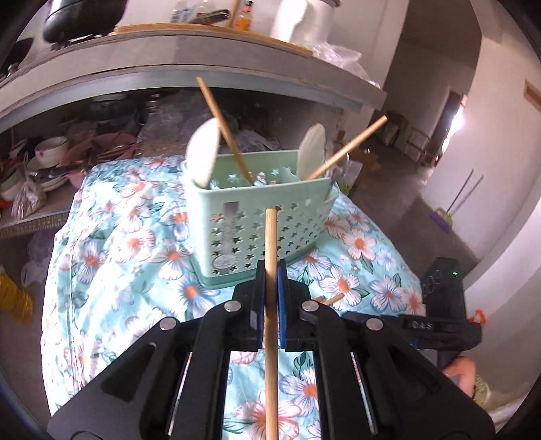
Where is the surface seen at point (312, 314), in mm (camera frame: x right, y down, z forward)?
(16, 39, 74)

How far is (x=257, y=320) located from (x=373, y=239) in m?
0.341

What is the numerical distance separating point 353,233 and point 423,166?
4817 millimetres

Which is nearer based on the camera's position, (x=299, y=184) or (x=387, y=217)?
(x=299, y=184)

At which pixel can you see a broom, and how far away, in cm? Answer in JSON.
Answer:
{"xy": [441, 219], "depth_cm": 172.8}

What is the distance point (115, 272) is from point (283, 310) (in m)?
0.234

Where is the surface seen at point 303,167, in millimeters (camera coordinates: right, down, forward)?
(41, -61, 260)

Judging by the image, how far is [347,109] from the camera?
56.0cm

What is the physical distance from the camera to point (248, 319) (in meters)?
0.076

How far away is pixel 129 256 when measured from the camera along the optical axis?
0.223 m

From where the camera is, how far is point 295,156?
0.817 ft

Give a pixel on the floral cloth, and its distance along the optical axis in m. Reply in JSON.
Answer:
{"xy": [112, 257], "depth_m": 0.214}

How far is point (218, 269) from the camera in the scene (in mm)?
222

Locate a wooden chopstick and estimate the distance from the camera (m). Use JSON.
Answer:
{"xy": [271, 305], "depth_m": 0.102}

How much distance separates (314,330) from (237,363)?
0.162 meters

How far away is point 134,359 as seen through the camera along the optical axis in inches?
1.79

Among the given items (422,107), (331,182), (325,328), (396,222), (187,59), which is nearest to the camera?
(325,328)

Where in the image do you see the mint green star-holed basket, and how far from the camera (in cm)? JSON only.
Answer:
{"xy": [260, 230], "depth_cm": 20.5}

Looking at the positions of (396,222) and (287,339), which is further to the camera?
(396,222)

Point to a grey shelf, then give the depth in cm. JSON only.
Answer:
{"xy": [169, 74], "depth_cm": 29.4}

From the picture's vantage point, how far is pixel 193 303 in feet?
0.698

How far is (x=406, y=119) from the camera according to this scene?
354.7 cm
